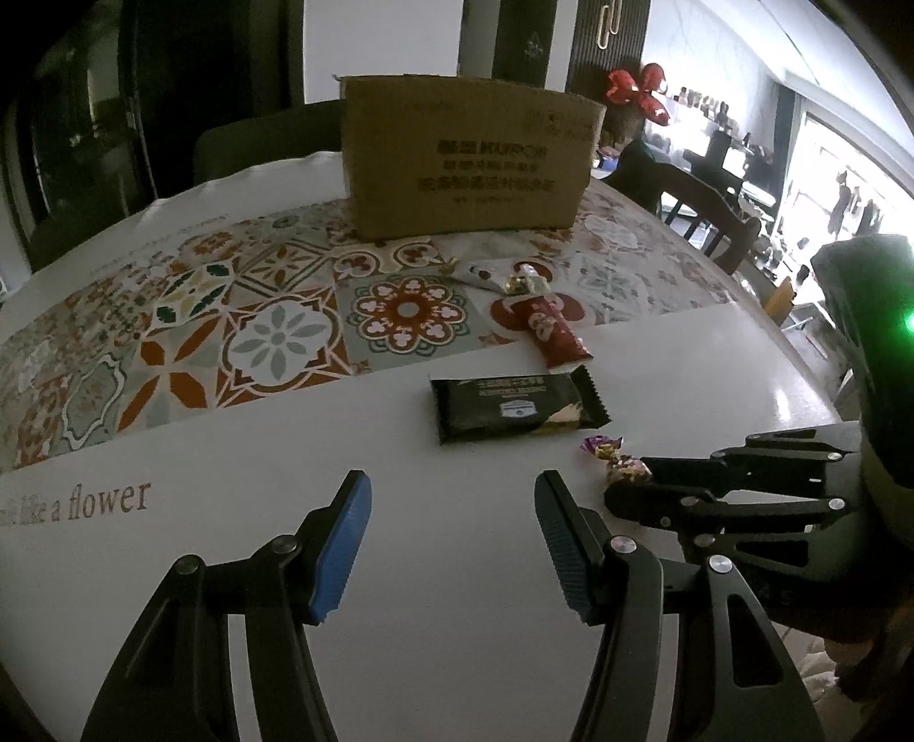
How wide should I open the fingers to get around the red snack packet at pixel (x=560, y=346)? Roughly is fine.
1 inch
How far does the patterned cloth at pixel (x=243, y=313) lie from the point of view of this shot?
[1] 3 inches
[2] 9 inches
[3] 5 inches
2
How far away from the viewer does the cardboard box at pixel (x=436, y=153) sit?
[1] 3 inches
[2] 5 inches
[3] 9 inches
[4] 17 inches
3
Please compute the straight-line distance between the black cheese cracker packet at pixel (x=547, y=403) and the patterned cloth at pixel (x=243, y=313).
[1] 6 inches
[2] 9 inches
2
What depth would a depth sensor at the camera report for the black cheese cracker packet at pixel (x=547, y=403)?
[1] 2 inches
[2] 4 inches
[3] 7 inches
3
